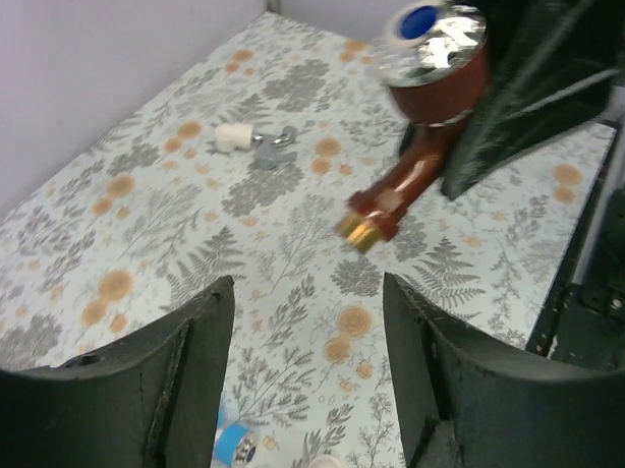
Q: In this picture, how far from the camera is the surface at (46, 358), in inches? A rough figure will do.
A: 19 in
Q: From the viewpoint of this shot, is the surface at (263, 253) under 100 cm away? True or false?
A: true
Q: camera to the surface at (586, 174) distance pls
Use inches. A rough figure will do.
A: 23 in
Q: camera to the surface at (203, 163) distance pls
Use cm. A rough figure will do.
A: 63 cm
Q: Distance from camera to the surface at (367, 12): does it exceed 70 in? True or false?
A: false
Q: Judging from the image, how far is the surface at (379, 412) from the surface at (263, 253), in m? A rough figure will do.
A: 0.24 m
